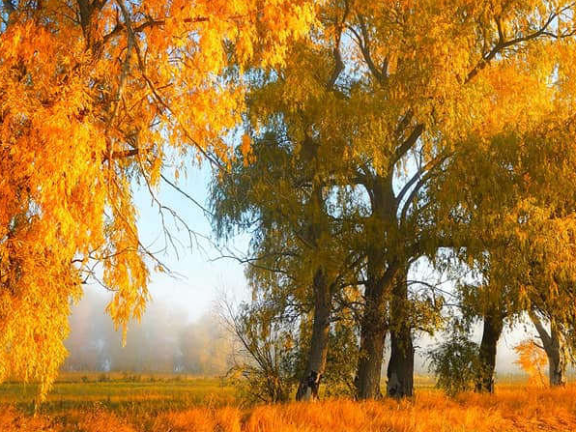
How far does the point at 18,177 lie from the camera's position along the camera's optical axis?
8.52 meters

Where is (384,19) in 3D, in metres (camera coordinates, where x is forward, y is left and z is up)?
(14.76, -2.37, 4.81)

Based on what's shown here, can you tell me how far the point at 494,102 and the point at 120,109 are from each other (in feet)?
34.5

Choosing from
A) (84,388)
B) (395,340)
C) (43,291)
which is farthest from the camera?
(84,388)

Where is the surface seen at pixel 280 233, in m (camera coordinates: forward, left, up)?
(14.79, 0.16, -0.43)

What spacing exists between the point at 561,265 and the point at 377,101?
17.8 ft

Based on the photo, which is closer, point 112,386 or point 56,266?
point 56,266

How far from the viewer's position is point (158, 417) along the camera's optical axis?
998cm

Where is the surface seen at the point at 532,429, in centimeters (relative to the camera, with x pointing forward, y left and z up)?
(1248, -521, -454)

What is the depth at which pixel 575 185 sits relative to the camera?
12.9 m

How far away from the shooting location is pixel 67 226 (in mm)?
8548

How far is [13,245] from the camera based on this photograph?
8.57 meters

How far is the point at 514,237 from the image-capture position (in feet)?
41.3

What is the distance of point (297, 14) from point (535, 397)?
11.5 meters

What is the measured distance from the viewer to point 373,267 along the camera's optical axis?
15.1 meters

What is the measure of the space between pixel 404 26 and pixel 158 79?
23.6 ft

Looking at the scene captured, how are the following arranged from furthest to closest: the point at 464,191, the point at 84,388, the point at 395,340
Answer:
the point at 84,388
the point at 395,340
the point at 464,191

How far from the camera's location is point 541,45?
49.3ft

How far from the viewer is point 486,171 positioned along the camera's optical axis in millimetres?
13354

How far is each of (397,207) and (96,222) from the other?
8956 mm

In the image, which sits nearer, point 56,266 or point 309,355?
point 56,266

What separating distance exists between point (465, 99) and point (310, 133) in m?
3.70

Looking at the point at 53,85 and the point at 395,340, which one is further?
the point at 395,340
